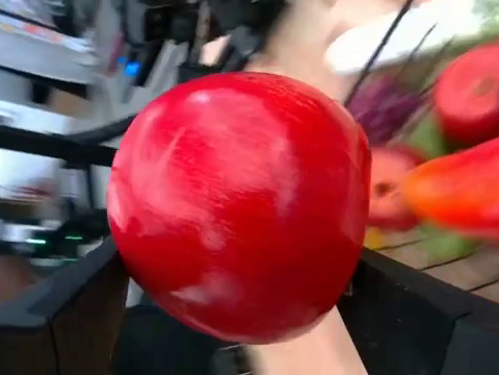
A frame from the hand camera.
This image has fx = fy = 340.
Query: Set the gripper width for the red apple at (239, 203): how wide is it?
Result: Approximately 66 mm.
